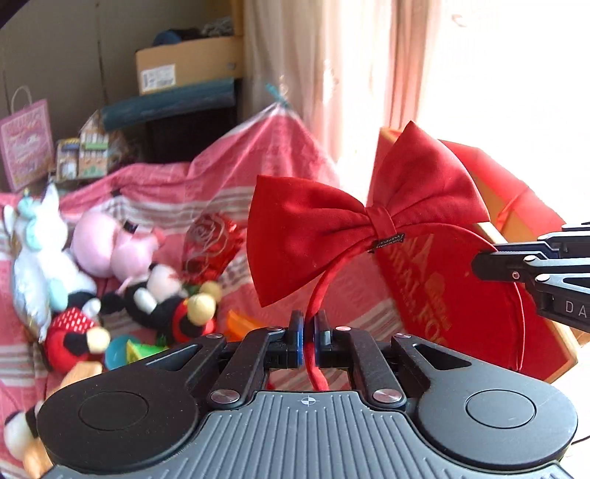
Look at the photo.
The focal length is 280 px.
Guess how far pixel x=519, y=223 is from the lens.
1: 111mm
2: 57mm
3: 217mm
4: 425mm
4
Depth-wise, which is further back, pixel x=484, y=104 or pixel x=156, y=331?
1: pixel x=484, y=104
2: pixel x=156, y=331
1
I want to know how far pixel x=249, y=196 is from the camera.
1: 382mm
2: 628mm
2
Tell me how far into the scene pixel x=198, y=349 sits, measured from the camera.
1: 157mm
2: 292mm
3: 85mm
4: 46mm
3
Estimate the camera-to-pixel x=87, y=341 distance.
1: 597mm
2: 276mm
2
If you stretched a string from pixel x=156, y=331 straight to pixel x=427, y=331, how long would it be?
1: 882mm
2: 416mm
2
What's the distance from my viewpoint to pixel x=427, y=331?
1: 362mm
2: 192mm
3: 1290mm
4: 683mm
1
